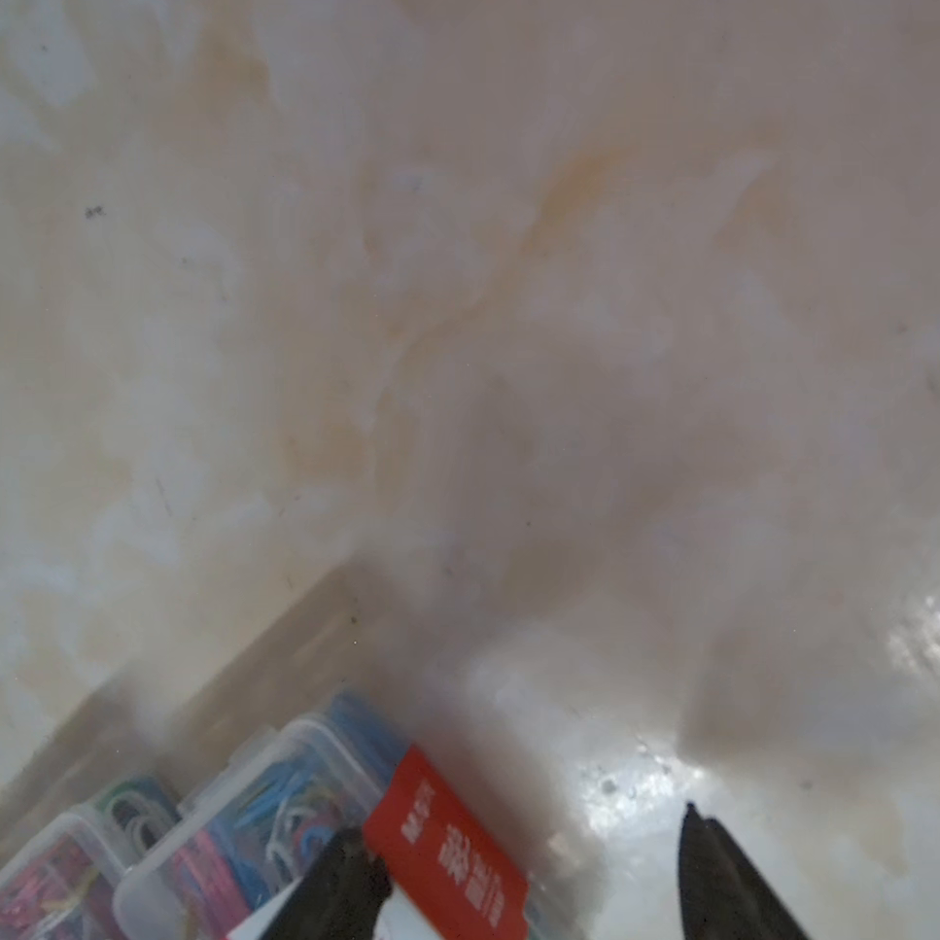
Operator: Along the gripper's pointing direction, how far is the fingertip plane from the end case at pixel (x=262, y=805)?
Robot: It's 0.5 inches.
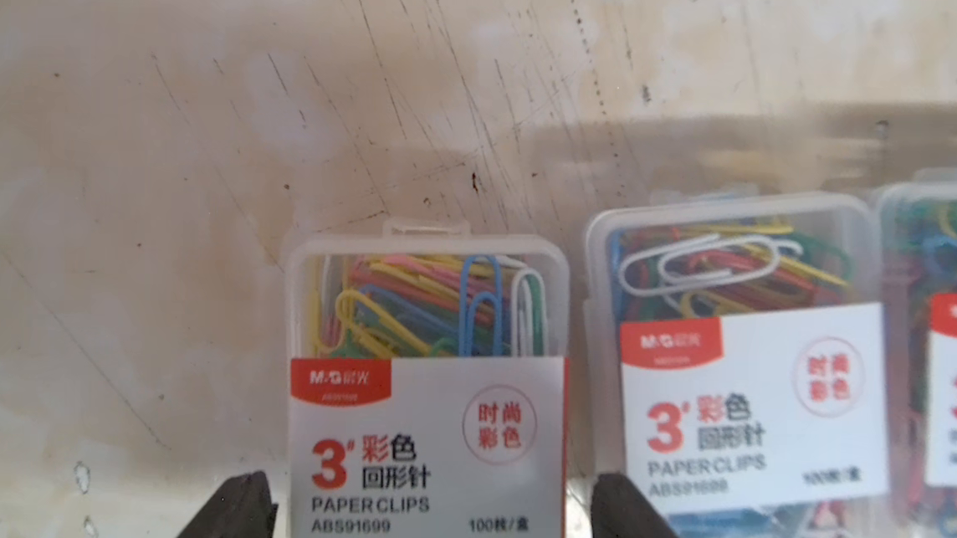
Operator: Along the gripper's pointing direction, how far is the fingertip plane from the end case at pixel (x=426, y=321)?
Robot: It's 0.6 inches.
